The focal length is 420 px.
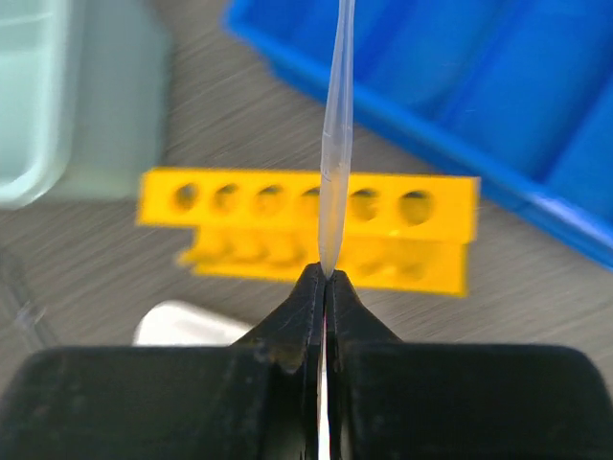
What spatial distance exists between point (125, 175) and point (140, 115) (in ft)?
0.189

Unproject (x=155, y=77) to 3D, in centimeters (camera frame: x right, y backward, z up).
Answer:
(-14.1, -39.7, 14.3)

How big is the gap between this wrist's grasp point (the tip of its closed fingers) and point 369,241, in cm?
18.5

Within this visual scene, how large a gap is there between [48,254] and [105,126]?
0.649ft

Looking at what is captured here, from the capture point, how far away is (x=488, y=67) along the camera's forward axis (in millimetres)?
323

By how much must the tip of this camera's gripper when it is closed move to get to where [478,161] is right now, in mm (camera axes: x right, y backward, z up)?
(97, -95, 59)

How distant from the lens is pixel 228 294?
14.97 inches

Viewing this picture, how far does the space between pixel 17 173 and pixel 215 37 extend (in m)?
0.260

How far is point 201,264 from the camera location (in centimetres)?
37.7

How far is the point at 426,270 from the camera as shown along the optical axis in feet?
1.037

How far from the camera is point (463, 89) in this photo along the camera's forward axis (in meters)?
0.328

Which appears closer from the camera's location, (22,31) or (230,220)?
(230,220)

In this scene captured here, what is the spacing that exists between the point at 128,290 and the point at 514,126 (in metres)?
0.376

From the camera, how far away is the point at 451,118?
32.9cm

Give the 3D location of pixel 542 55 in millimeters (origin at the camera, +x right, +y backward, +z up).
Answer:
(186, -313, 138)

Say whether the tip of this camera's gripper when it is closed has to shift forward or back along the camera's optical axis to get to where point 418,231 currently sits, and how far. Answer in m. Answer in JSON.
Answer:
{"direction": "forward", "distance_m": 0.096}

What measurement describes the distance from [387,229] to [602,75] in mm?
218

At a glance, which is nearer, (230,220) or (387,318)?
(230,220)

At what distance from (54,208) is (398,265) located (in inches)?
14.27

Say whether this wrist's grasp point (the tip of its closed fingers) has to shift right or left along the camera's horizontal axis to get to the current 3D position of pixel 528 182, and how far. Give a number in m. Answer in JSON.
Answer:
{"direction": "right", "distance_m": 0.123}

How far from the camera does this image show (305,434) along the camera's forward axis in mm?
62

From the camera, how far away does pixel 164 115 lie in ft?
1.371

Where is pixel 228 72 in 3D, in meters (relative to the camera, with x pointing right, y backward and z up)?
(-0.074, -0.402, 0.151)

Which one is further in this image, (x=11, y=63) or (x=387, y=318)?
(x=11, y=63)

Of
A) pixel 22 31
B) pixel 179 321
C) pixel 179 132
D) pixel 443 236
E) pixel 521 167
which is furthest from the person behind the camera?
pixel 22 31

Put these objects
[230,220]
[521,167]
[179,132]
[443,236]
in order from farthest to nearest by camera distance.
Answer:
[179,132]
[521,167]
[230,220]
[443,236]

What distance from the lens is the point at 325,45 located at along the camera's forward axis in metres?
0.367
